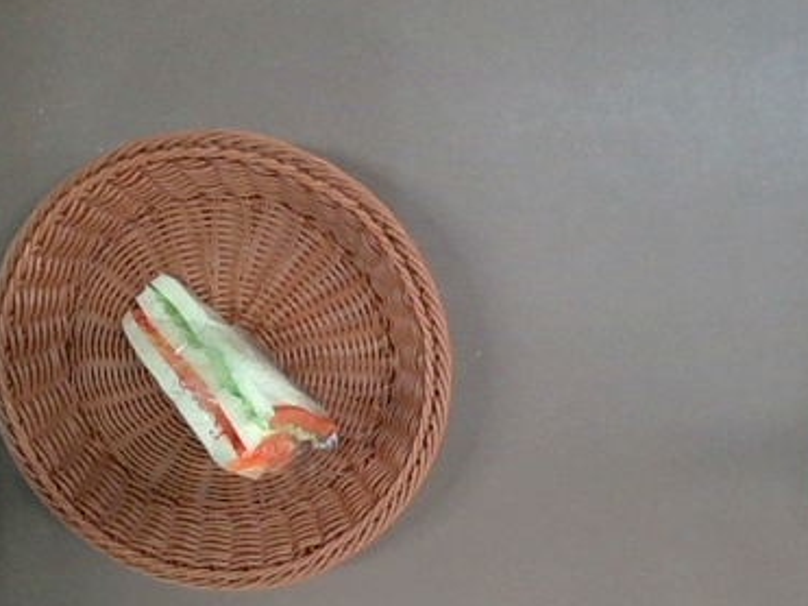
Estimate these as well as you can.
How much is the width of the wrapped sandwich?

Approximately 2.4 inches.

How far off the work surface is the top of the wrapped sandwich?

Approximately 5.2 inches.

